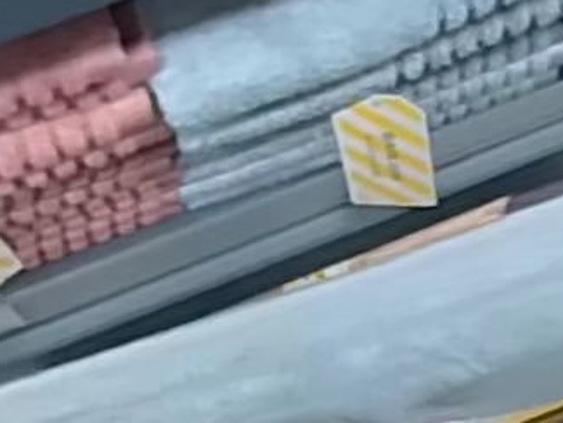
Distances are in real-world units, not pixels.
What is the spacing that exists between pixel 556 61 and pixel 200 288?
0.657ft

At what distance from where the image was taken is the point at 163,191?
51.1 cm

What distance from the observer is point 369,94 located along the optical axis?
0.45m

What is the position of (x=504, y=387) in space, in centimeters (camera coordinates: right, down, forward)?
(8.4, 6.6, 42.0)

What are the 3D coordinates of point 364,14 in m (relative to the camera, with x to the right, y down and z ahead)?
(0.029, -0.068, 0.397)

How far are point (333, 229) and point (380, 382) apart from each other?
0.21 metres

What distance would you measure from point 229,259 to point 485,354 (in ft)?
0.72

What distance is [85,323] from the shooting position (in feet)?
1.78

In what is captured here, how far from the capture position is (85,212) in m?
0.50

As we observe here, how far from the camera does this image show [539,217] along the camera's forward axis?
32.9 cm

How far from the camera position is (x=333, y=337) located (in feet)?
1.09

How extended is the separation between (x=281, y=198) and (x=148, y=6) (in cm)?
17.7

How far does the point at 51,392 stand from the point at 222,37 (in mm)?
136

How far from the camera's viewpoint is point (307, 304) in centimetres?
32.8

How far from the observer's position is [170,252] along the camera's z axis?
1.771ft

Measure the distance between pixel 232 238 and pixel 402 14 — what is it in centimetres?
18.0

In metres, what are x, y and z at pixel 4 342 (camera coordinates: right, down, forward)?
(-0.132, 0.062, 0.543)

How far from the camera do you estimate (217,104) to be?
1.300ft
